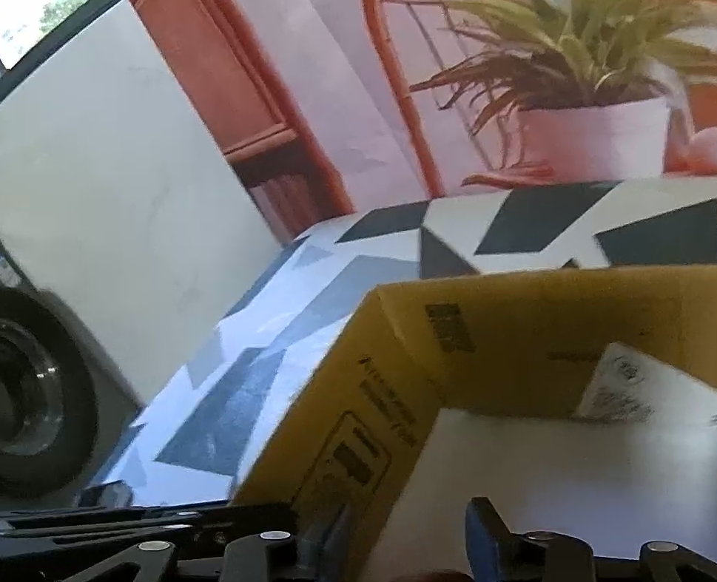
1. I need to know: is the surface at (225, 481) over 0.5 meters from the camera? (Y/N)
N
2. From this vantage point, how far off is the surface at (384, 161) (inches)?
25.4 inches
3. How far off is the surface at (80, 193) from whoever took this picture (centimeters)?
126.1 centimeters
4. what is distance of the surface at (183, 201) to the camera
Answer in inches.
51.4 inches
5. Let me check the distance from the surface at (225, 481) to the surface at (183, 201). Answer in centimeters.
104.6 centimeters
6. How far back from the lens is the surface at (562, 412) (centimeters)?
24.8 centimeters
